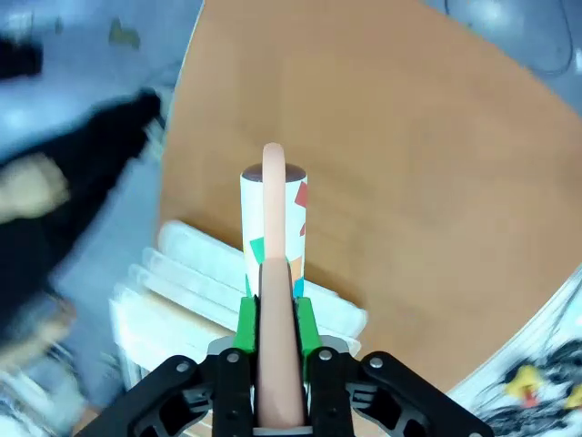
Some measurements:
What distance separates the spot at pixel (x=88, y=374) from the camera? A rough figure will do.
approx. 276 cm
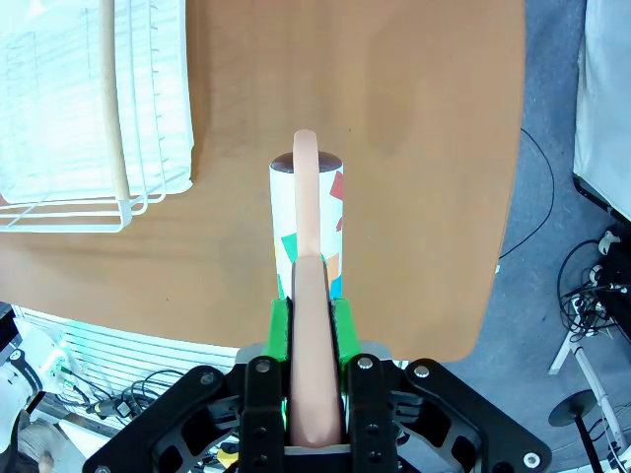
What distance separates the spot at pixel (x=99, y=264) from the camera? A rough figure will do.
approx. 51 cm
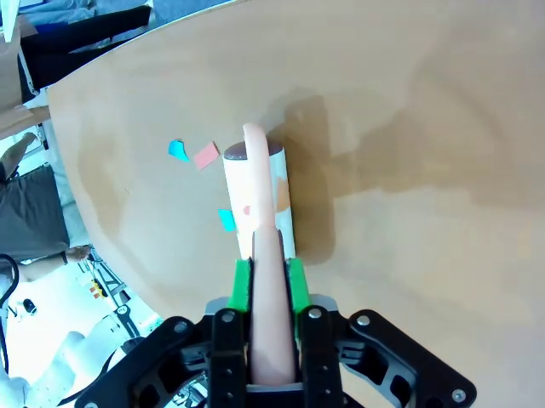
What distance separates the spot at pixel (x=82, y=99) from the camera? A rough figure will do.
approx. 49 cm
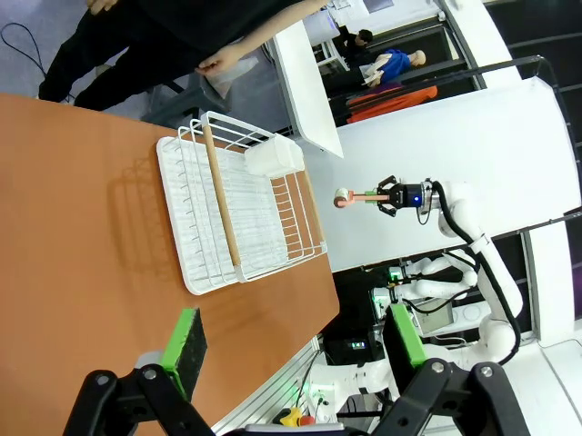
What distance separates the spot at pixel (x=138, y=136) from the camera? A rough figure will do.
approx. 52 cm
